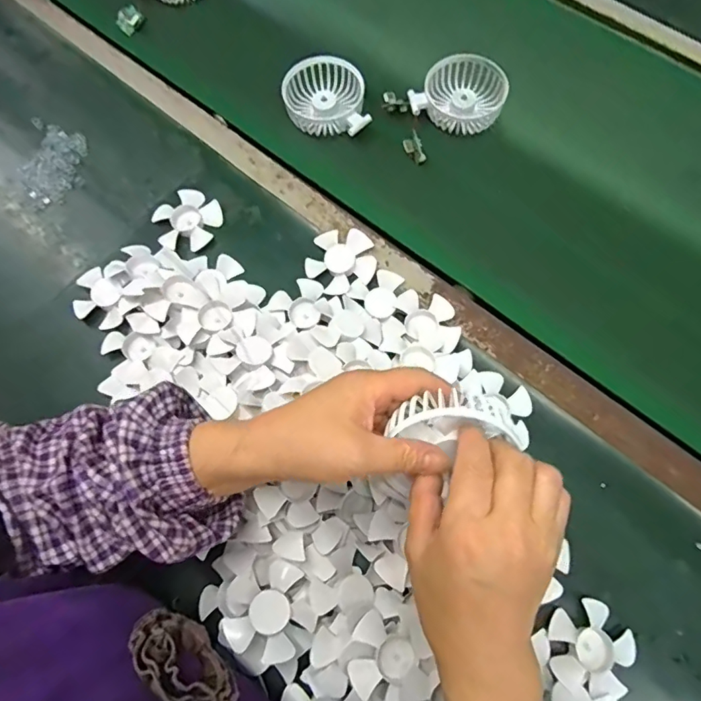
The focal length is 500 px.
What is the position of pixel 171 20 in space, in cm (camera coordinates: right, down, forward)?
(-23.5, -43.2, 68.0)

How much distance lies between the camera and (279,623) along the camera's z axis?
364 millimetres

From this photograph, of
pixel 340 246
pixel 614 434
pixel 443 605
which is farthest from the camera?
pixel 340 246

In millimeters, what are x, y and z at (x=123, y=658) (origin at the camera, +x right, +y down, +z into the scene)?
(-124, 169, 265)

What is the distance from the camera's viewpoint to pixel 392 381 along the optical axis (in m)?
0.306

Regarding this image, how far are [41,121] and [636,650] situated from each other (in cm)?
80.2

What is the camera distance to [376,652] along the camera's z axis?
0.356 m

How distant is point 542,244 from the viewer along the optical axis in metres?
0.639

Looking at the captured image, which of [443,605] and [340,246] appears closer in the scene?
[443,605]

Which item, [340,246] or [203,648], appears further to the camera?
[340,246]

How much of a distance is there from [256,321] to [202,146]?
0.798ft

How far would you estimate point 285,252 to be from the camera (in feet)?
1.711

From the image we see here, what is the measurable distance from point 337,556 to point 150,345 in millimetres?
269

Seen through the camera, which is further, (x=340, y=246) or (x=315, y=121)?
(x=315, y=121)

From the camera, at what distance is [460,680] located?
260 millimetres

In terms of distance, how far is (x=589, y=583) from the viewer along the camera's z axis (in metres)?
0.407

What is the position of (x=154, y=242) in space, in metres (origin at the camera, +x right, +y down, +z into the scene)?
(-0.204, -0.112, 0.527)

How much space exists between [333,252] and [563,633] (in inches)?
15.50

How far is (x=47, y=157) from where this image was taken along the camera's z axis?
0.573 metres

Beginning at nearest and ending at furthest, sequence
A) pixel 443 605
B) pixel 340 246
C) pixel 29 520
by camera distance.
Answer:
pixel 443 605
pixel 29 520
pixel 340 246

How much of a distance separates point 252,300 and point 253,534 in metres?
0.224

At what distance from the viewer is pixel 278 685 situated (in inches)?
14.93

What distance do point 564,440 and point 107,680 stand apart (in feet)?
1.265
